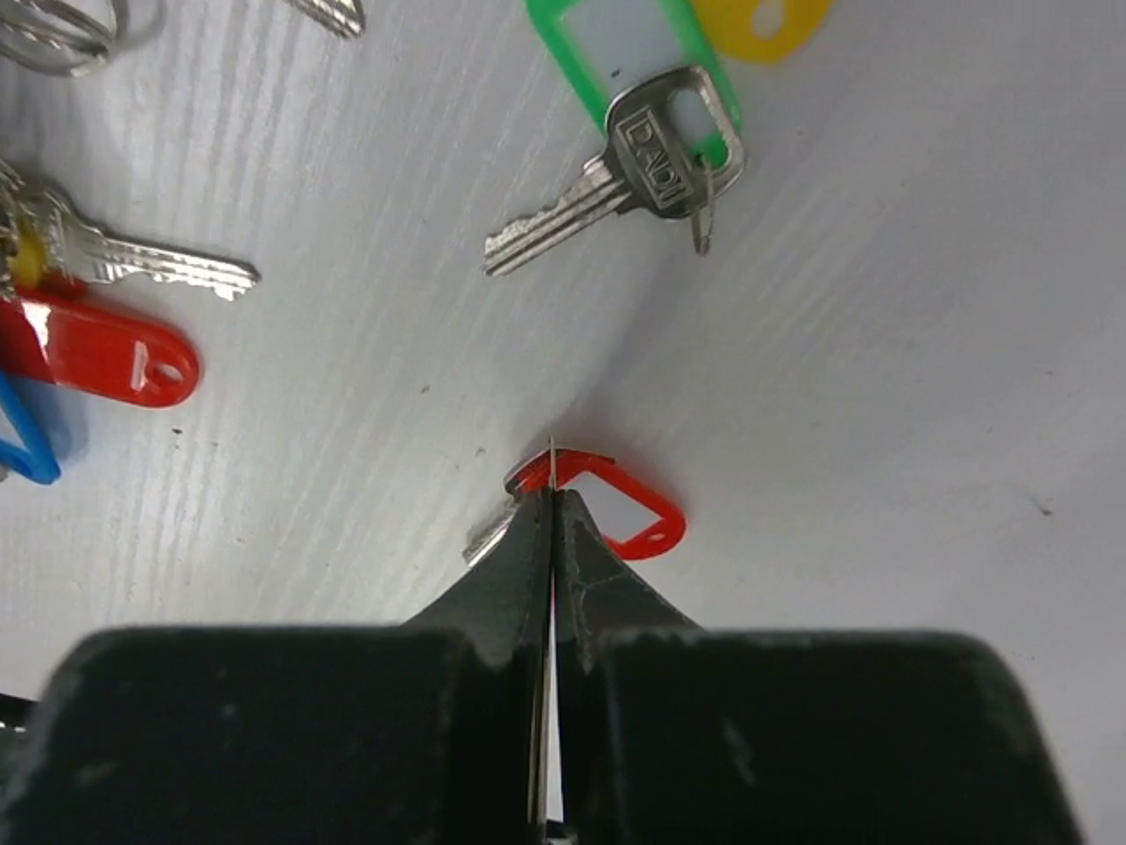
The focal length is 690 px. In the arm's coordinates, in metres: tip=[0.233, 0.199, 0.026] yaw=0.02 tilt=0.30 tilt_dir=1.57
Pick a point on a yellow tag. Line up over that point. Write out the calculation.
Yellow tag: at (752, 30)
Where the gripper would land: (554, 461)
Gap right in the image ≈ 0.033 m
Gap up in the image ≈ 0.089 m
Image right, in the arm's axes = (cos(yaw), sin(yaw)) = (cos(0.02), sin(0.02)) = (1.000, 0.020)
Image up, in the arm's axes = (-sin(yaw), cos(yaw)) = (-0.020, 1.000)
Move = gap right × image right + gap up × image up = 0.033 × (1.000, 0.020) + 0.089 × (-0.020, 1.000) = (0.031, 0.090) m
Target = tip + move = (0.233, 0.199) + (0.031, 0.090) = (0.264, 0.289) m
Length of the move = √(0.031² + 0.090²) = 0.095 m
Lined up before the move (within 0.02 m)? 0.095 ≥ 0.02, so no
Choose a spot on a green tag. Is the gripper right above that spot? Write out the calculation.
Green tag: at (611, 44)
Where the gripper would land: (554, 461)
Gap right in the image ≈ 0.010 m
Gap up in the image ≈ 0.087 m
Image right, in the arm's axes = (cos(yaw), sin(yaw)) = (cos(0.02), sin(0.02)) = (1.000, 0.020)
Image up, in the arm's axes = (-sin(yaw), cos(yaw)) = (-0.020, 1.000)
Move = gap right × image right + gap up × image up = 0.010 × (1.000, 0.020) + 0.087 × (-0.020, 1.000) = (0.008, 0.087) m
Target = tip + move = (0.233, 0.199) + (0.008, 0.087) = (0.241, 0.286) m
Length of the move = √(0.008² + 0.087²) = 0.087 m
Lined up (within 0.02 m)? 0.087 ≥ 0.02, so no
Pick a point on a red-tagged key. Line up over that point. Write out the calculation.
Red-tagged key: at (67, 342)
Where the gripper would land: (554, 461)
Gap right in the image ≈ -0.099 m
Gap up in the image ≈ 0.034 m
Image right, in the arm's axes = (cos(yaw), sin(yaw)) = (cos(0.02), sin(0.02)) = (1.000, 0.020)
Image up, in the arm's axes = (-sin(yaw), cos(yaw)) = (-0.020, 1.000)
Move = gap right × image right + gap up × image up = -0.099 × (1.000, 0.020) + 0.034 × (-0.020, 1.000) = (-0.100, 0.032) m
Target = tip + move = (0.233, 0.199) + (-0.100, 0.032) = (0.133, 0.231) m
Length of the move = √((-0.100)² + 0.032²) = 0.105 m
Lined up before the move (within 0.02 m)? 0.105 ≥ 0.02, so no
